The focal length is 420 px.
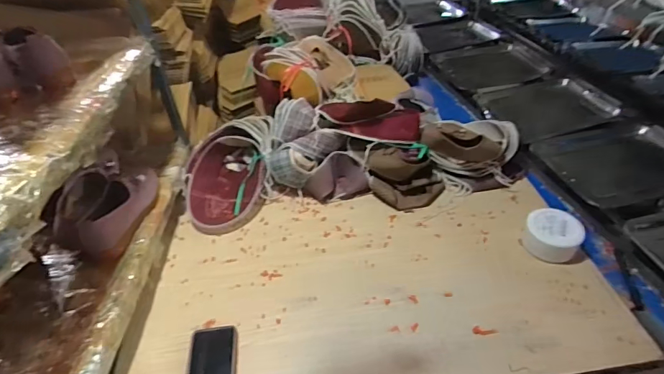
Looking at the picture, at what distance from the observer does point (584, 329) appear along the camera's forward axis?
781mm

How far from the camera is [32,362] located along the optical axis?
24.42 inches

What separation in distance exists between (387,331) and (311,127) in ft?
1.65

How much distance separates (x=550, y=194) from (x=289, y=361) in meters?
0.79

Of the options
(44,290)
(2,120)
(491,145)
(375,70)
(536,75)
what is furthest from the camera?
(536,75)

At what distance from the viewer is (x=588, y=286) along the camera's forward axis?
0.81 meters

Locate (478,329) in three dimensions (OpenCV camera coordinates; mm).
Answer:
(258, 250, 738)

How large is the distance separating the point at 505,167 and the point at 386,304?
1.607 feet

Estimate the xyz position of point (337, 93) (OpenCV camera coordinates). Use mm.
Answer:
(16, -276, 1249)

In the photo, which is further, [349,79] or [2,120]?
[349,79]

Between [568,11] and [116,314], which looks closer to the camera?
[116,314]

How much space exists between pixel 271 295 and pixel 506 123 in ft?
2.31

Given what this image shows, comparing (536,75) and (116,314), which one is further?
(536,75)

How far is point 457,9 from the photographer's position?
84.77 inches

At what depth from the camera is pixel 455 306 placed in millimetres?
772

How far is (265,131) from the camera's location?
1042 millimetres

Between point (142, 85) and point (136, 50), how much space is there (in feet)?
0.94

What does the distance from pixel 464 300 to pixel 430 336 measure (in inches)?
4.08

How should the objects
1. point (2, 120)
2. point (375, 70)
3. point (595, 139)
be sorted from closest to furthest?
point (2, 120) → point (595, 139) → point (375, 70)

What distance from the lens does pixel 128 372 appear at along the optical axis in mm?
705

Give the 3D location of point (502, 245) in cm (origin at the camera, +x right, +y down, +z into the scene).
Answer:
(36.1, 12.4, 89.1)

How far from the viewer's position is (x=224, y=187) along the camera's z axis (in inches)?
39.70

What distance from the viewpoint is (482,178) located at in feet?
3.27
